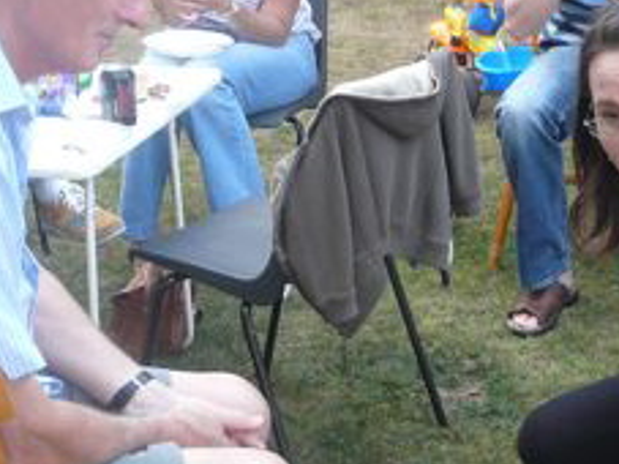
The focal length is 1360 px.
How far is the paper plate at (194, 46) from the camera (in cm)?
371.3
